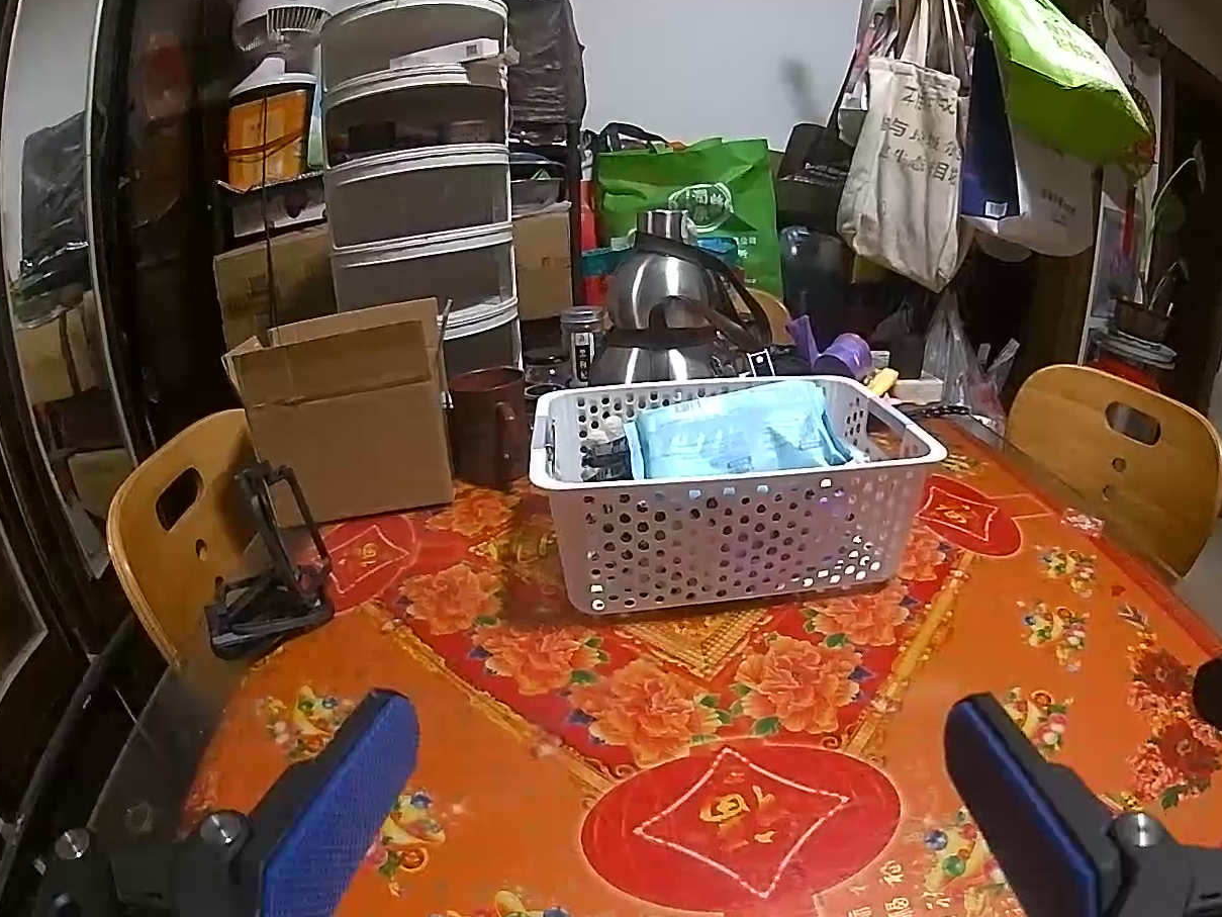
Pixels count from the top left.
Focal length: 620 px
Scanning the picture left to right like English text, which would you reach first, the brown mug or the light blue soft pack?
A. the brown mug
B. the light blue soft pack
A.
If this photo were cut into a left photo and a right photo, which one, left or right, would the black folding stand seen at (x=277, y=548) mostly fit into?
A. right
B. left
B.
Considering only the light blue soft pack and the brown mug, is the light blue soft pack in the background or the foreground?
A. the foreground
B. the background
A.
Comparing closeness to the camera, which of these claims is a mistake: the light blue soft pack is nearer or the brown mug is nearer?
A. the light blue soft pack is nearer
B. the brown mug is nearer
B.
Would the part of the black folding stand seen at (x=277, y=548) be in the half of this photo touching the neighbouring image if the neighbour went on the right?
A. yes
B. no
B.
